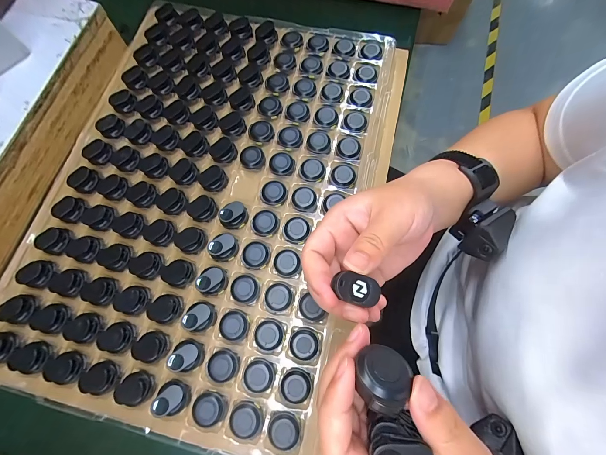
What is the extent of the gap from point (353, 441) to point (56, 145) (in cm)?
42.9

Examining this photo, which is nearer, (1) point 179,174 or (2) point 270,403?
(2) point 270,403

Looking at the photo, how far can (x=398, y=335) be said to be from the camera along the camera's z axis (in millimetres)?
385

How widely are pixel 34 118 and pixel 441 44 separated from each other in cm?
158.1

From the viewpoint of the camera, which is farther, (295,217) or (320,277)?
(295,217)

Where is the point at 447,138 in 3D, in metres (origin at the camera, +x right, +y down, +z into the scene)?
(0.638, -0.391, 1.235)

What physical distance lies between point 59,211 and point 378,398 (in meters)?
0.365

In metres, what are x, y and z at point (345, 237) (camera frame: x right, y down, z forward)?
(0.029, 0.007, 0.196)

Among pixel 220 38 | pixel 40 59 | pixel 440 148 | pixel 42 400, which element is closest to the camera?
pixel 42 400

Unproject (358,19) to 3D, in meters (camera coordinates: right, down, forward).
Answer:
(0.092, -0.344, 0.464)

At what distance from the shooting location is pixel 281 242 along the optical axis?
0.304 meters

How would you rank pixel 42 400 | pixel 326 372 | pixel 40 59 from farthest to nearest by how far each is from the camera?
pixel 40 59
pixel 42 400
pixel 326 372

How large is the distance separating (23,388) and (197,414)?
0.171m

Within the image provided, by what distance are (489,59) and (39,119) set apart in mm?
1618

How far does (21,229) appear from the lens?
315 millimetres

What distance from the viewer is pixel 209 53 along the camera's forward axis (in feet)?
1.256

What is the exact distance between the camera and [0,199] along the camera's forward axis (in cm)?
28.9

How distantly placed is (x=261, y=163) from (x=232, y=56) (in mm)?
164

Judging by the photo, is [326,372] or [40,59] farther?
[40,59]

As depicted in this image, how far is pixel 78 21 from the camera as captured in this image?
332 mm

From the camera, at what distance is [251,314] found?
0.285m

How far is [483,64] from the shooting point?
133.0cm

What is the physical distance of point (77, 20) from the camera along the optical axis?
13.07 inches
